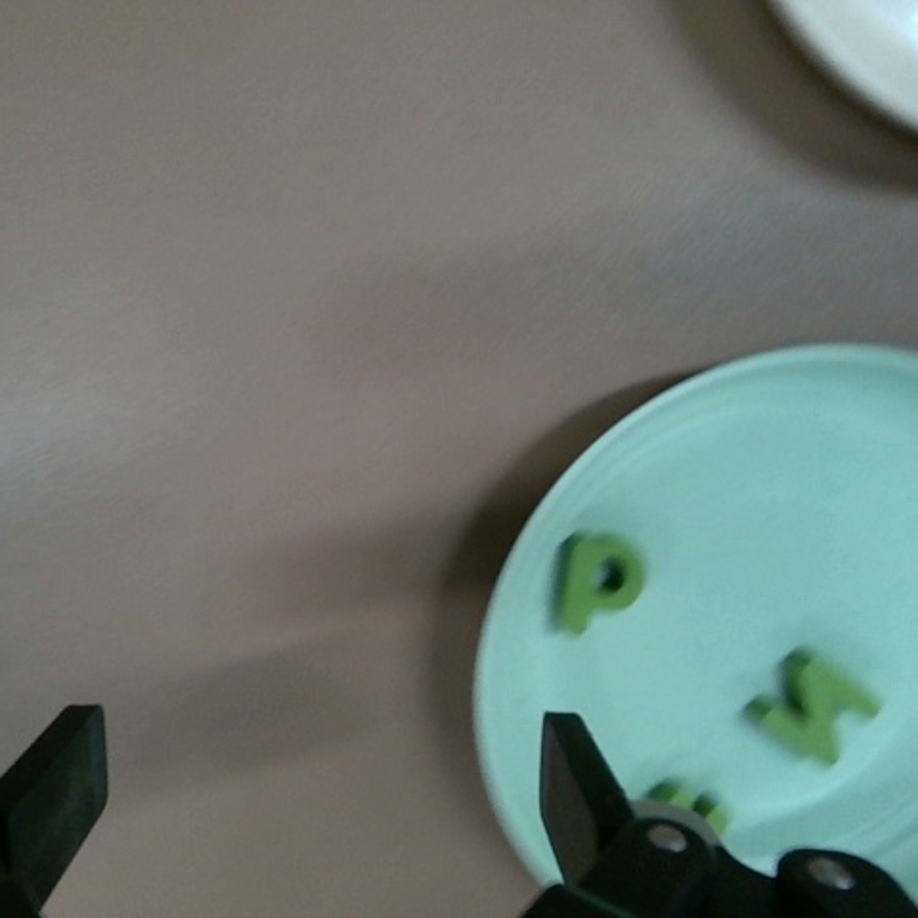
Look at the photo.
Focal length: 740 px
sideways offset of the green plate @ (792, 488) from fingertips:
5.7 in to the right
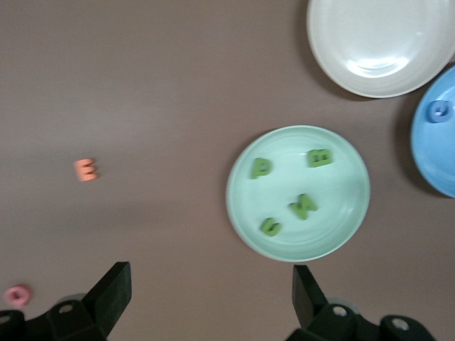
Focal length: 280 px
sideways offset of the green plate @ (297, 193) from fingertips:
4.3 in to the right
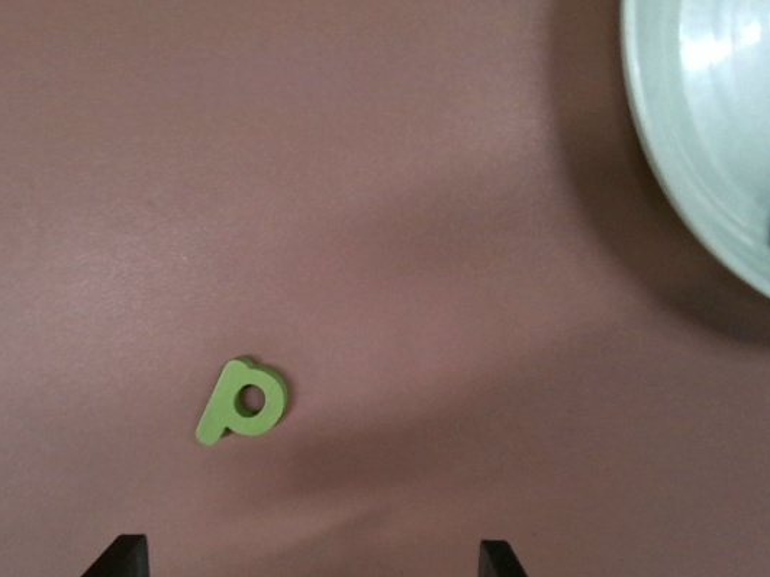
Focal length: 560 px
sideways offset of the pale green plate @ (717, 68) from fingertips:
4.9 in to the right
